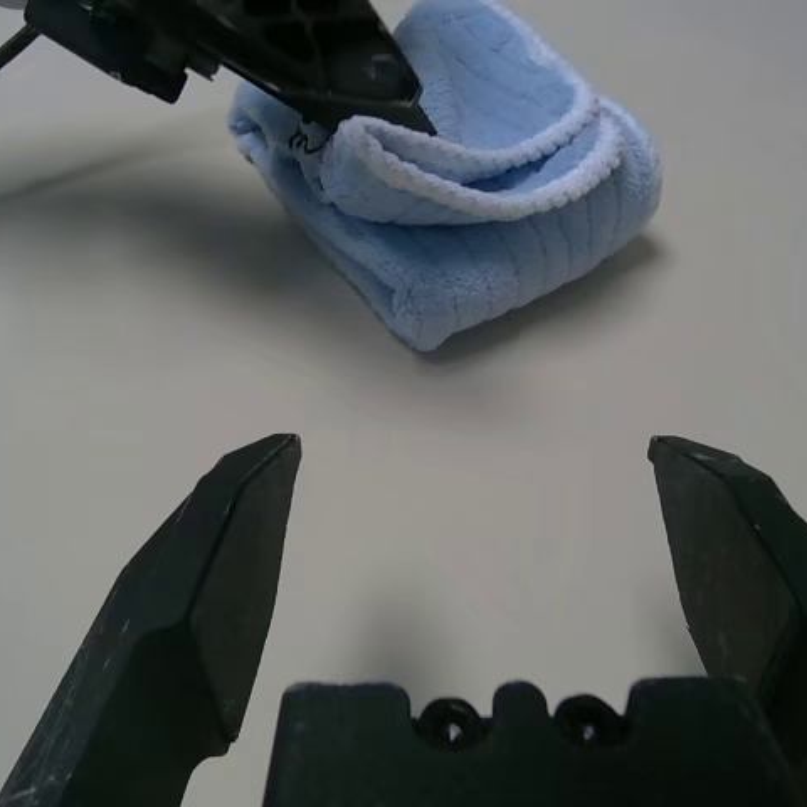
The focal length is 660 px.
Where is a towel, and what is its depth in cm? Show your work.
Location: (458, 226)
Edges: (325, 251), (564, 60)
Span in the image = √((564 − 325)² + (251 − 60)²) = 306 px
True span ≈ 11.1 cm
Distance = focal length × true span / span in the image = 660 × 11.1 / 306 = 23.9 cm
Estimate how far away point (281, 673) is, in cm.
17.3
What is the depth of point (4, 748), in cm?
15.8
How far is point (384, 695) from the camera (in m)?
0.06
